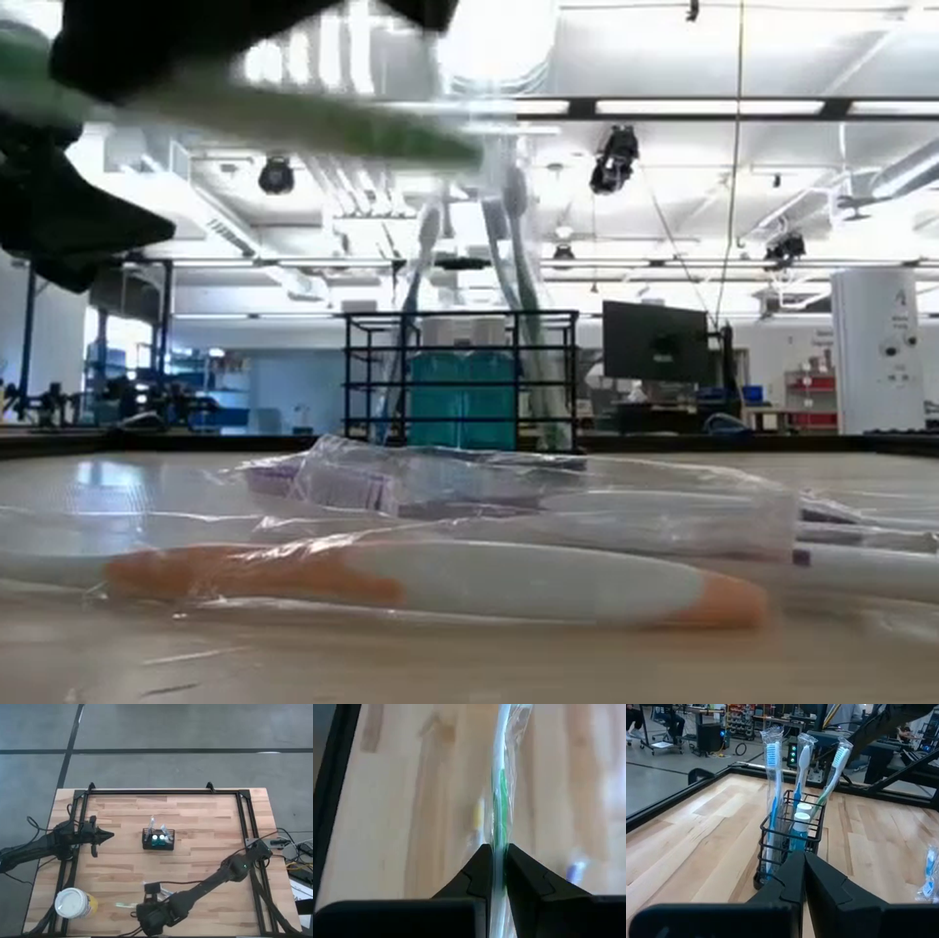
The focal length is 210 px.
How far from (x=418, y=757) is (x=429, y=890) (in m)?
0.125

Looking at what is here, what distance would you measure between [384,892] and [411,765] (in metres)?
0.116

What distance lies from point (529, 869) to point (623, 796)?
0.789ft

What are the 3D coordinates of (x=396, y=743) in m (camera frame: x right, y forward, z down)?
(-0.070, 0.209, -0.076)

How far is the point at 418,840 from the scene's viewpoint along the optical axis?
191 mm

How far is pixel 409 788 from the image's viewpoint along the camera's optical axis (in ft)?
0.657

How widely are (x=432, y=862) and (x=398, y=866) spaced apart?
0.091ft

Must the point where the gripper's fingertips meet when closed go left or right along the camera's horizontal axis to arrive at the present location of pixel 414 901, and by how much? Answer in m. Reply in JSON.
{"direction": "left", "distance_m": 0.027}

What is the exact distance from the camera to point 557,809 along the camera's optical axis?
8.82 inches

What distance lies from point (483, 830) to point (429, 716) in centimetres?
13.2

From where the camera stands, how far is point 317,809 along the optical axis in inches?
7.20

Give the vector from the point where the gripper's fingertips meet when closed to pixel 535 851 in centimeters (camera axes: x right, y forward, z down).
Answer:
(4.9, 10.0, 1.3)

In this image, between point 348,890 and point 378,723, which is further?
point 378,723

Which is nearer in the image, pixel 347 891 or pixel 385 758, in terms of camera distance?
pixel 347 891

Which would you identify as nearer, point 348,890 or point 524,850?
point 348,890

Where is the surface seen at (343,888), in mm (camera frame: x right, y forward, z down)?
(-100, 173, 53)

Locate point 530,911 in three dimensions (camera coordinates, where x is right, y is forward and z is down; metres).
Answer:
(0.020, 0.068, 0.029)

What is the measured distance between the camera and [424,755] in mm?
211

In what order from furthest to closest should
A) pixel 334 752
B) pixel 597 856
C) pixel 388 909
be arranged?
1. pixel 597 856
2. pixel 334 752
3. pixel 388 909

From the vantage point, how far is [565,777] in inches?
9.26

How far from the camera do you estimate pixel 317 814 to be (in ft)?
0.597

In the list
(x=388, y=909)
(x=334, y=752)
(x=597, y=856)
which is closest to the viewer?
(x=388, y=909)

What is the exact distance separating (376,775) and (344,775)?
0.087 feet

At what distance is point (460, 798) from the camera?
0.207 m

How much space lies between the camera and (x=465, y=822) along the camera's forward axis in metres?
0.202

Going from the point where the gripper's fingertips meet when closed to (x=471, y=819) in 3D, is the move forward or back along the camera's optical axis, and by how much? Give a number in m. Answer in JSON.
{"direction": "forward", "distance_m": 0.096}

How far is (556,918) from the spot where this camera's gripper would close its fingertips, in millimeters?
58
